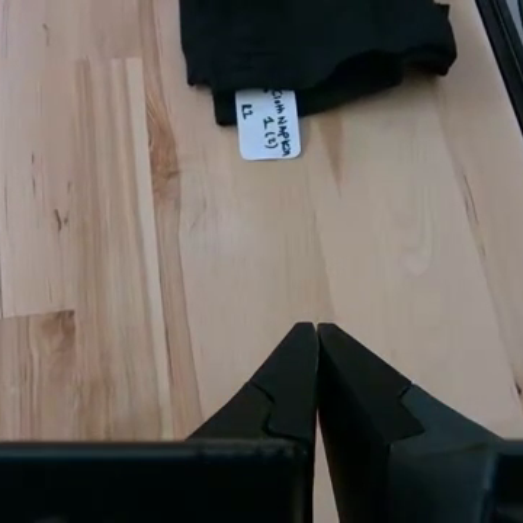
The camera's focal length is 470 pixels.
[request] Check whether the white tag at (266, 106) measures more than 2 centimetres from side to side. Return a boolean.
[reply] true
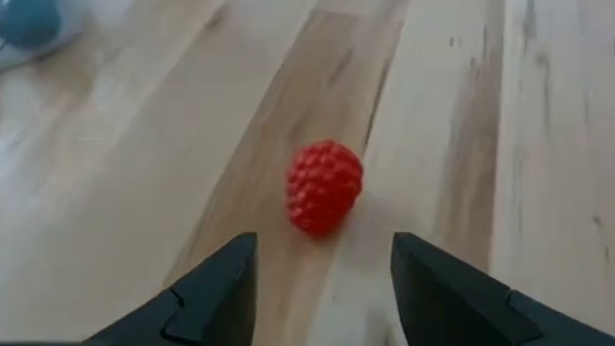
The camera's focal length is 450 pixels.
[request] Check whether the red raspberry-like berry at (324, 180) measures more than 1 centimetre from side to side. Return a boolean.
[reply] true
